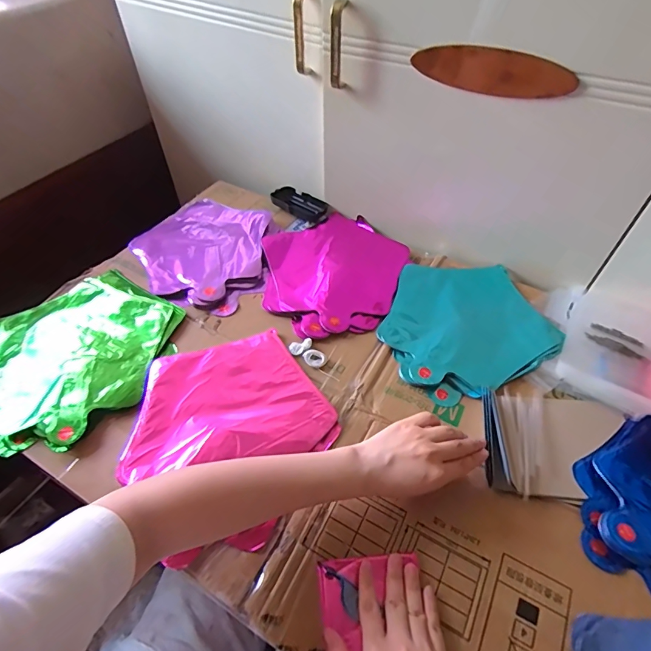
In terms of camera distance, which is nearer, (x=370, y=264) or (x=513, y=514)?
(x=513, y=514)

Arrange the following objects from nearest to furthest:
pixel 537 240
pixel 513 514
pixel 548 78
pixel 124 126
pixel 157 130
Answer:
pixel 513 514
pixel 548 78
pixel 537 240
pixel 157 130
pixel 124 126

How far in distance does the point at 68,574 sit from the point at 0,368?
431 mm

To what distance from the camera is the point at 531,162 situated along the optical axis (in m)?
0.611

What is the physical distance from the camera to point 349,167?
72.1cm

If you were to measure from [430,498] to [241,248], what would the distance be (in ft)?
1.576

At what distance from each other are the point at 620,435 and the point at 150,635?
63.7 centimetres

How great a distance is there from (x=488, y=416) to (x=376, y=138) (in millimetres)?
462

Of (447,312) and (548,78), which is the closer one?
(548,78)

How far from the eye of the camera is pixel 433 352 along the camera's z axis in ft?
1.846

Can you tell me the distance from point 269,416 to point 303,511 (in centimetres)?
11.5

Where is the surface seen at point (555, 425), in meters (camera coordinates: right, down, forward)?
(0.279, 0.121, 0.504)

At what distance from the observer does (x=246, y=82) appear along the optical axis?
3.352ft

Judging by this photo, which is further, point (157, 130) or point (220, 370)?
point (157, 130)

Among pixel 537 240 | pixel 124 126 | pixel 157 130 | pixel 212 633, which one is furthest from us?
pixel 124 126

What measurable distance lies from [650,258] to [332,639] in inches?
25.21

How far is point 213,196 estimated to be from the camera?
0.854 m

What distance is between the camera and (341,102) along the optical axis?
0.633 meters

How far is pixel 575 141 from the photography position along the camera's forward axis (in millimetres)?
571

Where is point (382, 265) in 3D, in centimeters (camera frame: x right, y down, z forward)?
(9.5, -9.9, 68.6)

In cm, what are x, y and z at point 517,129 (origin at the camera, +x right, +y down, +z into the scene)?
(27.5, -28.1, 59.4)

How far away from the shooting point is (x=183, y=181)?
1.185 metres

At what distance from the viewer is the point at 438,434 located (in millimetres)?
431
